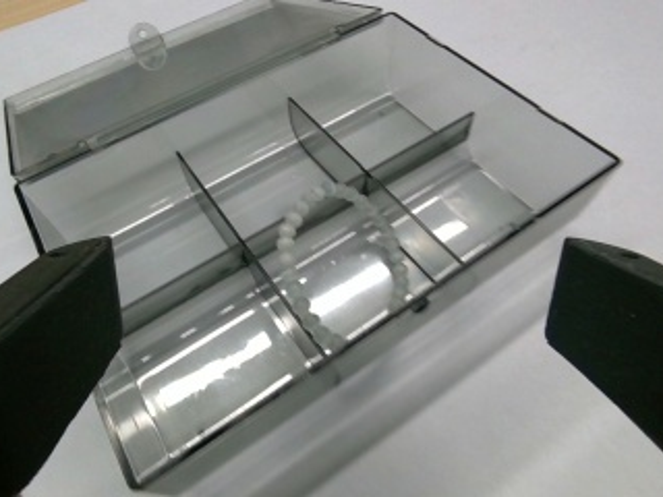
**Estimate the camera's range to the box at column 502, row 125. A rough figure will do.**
About 19cm.

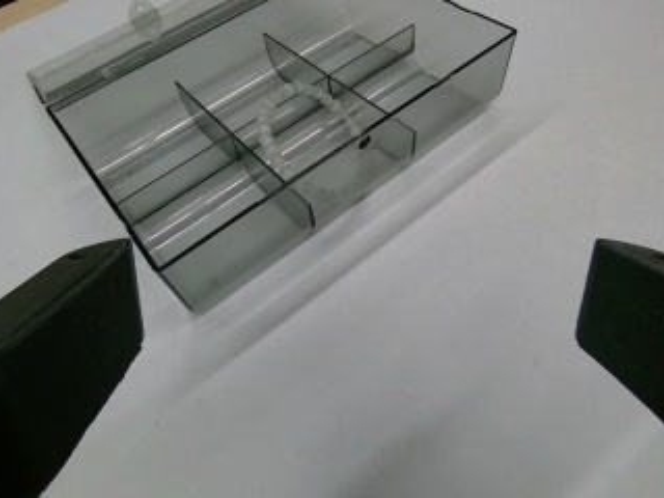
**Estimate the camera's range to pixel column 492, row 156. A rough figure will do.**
About 22cm.

